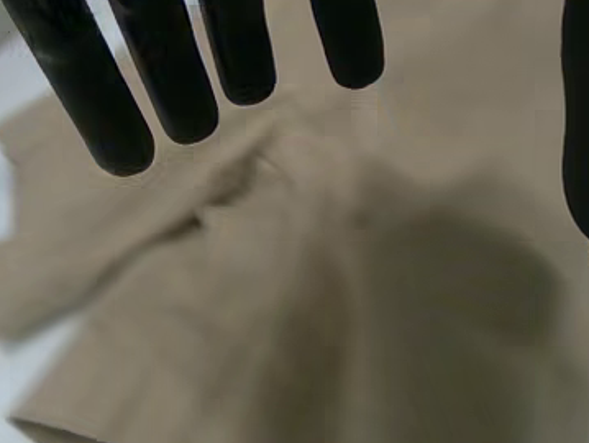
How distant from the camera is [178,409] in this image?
0.941 feet

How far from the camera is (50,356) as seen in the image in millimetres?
355

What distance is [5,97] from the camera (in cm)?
66.0

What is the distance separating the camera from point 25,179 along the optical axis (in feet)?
1.665
